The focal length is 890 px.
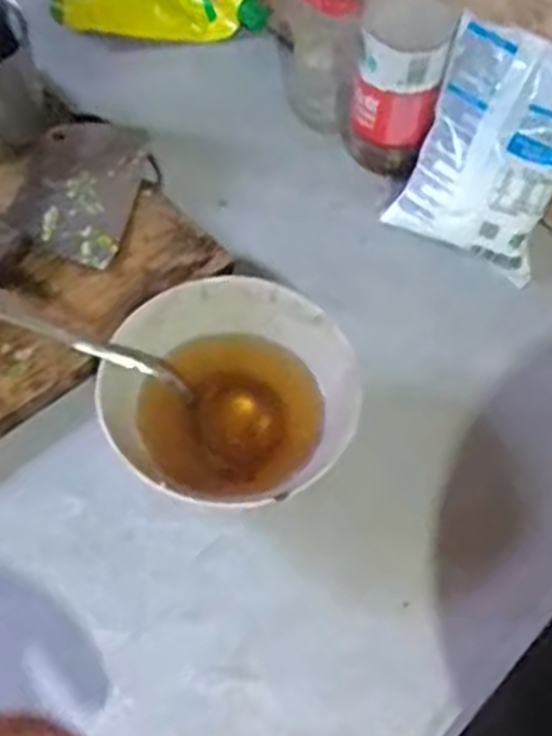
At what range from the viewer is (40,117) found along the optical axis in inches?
26.47

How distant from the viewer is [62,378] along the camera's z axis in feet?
1.913

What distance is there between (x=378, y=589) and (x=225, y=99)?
18.55 inches

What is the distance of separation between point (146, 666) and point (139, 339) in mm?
189

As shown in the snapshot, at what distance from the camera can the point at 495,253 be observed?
64.6 centimetres

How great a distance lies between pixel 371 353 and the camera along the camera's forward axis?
63.3cm

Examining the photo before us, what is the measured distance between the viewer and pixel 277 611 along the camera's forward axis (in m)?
0.521

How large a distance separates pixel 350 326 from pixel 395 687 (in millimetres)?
255

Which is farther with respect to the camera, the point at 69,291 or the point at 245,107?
the point at 245,107

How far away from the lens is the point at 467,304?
0.640 metres

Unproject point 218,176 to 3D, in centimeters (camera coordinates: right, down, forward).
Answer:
(-4.3, -14.6, 68.7)

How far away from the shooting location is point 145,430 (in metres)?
0.527

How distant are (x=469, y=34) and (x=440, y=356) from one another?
219 millimetres

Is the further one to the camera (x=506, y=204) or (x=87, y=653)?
(x=506, y=204)

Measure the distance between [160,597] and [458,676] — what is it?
0.588ft

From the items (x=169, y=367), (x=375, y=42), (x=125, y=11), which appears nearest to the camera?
(x=169, y=367)

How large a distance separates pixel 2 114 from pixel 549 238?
0.403 meters

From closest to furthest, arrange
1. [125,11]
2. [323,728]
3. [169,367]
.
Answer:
[323,728] → [169,367] → [125,11]

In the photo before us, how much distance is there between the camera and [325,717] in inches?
19.44

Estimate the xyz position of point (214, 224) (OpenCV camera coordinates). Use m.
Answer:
(-0.045, -0.107, 0.668)

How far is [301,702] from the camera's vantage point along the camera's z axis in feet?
1.632

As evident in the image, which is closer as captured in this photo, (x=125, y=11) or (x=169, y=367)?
(x=169, y=367)

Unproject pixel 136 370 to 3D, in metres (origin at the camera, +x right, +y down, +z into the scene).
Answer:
(-0.081, 0.001, 0.529)
